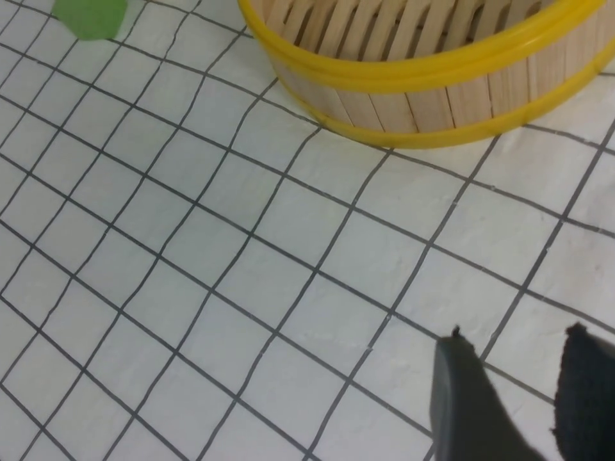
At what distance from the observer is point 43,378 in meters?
0.350

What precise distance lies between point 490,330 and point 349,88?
5.17 inches

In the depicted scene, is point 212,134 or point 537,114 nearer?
point 537,114

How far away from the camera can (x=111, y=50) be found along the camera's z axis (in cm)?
44.0

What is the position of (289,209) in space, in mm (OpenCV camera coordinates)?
(-10, -12, 333)

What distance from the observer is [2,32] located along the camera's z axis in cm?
50.3

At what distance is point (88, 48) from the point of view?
1.481ft

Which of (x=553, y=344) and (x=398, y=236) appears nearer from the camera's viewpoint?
(x=553, y=344)

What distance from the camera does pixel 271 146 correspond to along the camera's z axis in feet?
1.157

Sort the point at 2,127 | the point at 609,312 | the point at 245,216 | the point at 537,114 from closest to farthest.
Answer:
the point at 609,312, the point at 537,114, the point at 245,216, the point at 2,127

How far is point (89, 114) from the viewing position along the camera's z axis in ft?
1.387

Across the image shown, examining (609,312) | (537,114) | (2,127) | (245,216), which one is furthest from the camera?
(2,127)

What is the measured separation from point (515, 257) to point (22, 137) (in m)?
0.367

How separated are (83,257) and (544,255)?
0.899 ft

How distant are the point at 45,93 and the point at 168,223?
7.15 inches

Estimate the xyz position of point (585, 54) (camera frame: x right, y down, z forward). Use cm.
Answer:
(12.8, -8.1, 27.7)

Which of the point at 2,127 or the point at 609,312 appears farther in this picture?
the point at 2,127

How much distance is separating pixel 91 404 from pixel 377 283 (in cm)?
17.9

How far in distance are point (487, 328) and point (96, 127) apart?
0.301 meters

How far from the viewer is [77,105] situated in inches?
17.00

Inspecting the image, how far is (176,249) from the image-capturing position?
0.350m

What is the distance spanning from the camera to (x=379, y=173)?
0.321 m

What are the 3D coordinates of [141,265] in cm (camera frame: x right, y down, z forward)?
(-10.3, 2.2, 35.5)
